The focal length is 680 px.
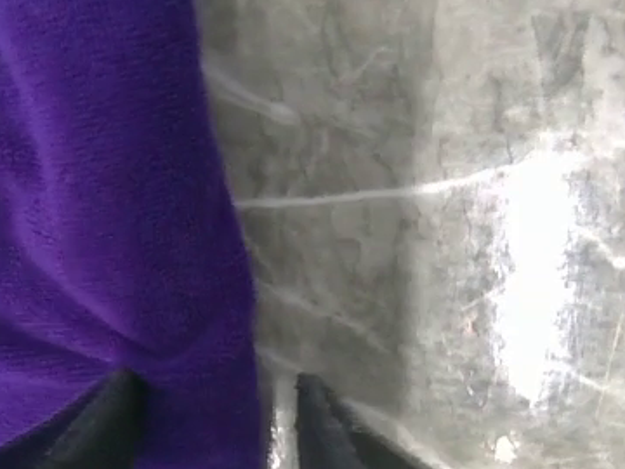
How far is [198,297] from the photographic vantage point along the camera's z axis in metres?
0.14

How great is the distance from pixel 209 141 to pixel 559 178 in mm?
67

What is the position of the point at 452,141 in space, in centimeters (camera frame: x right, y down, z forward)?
(2.6, -1.7, 13.6)

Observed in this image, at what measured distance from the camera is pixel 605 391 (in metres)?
0.14

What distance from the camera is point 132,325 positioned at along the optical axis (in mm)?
137

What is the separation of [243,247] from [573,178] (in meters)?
0.07

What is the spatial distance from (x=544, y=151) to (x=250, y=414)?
0.08 metres

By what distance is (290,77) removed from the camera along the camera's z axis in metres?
0.14

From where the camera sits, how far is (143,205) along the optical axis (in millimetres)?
132

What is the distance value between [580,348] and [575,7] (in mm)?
65

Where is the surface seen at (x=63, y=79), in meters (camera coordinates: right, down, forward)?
(-0.046, -0.029, 0.125)

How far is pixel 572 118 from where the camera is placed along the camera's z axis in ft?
0.44

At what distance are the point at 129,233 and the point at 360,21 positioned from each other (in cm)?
5.9

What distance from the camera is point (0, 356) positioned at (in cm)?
14.2

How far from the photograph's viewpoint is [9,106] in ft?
0.44

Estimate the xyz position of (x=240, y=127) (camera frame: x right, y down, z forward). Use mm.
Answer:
(-15, -21, 139)

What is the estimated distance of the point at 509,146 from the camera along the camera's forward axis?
13.5cm

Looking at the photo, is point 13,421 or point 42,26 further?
point 13,421

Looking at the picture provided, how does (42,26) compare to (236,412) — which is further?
(236,412)
